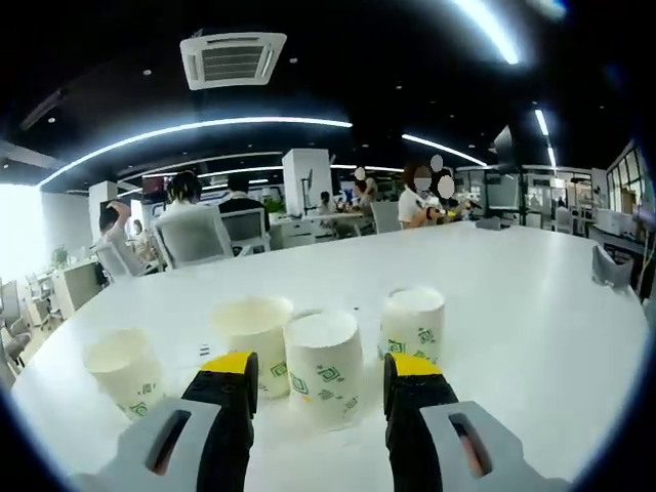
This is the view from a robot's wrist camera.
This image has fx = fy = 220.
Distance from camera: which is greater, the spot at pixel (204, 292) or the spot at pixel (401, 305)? That would be the spot at pixel (204, 292).
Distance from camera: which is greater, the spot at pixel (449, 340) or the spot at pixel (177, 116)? That would be the spot at pixel (177, 116).
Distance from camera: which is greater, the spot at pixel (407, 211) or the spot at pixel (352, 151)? That would be the spot at pixel (352, 151).
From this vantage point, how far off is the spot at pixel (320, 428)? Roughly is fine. The depth is 5 in.
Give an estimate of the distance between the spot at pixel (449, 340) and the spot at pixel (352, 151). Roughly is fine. About 215 in apart.
